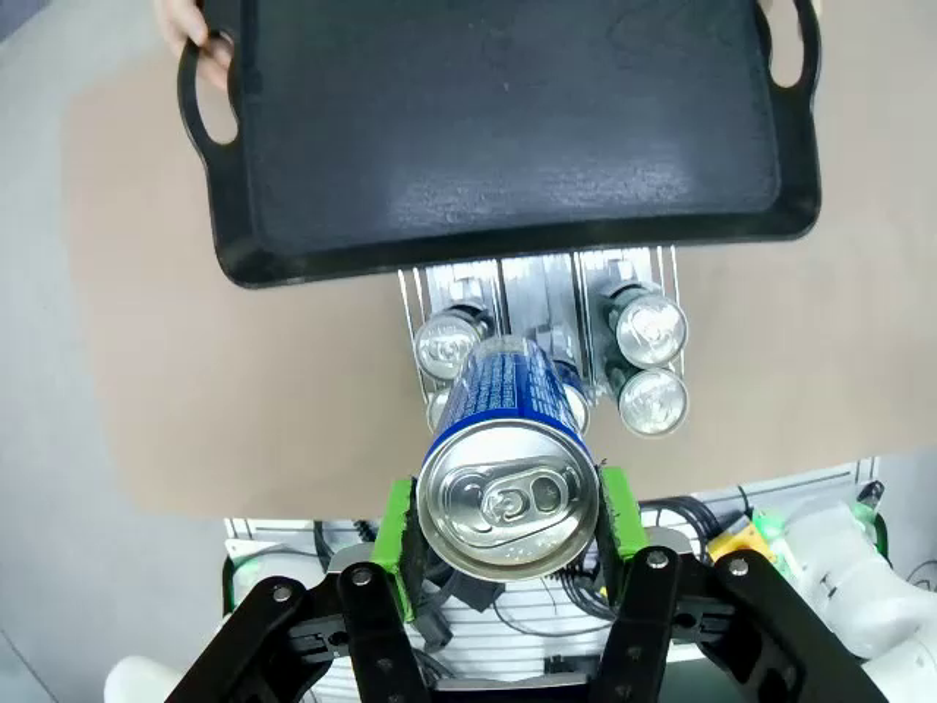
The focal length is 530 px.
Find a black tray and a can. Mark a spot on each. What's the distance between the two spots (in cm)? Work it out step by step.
Black tray: at (415, 132), depth ~ 31.3 cm
Can: at (508, 479), depth ~ 12.9 cm
Gap in the image plane ~ 17.7 cm
Depth gap = 31.3 - 12.9 = 18.4 cm
Distance = sqrt(gap in the image plane**2 + depth gap**2) = sqrt(17.7**2 + 18.4**2) = 25.5 cm
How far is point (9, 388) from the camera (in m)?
1.715
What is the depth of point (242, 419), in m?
0.575
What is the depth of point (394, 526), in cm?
12.5
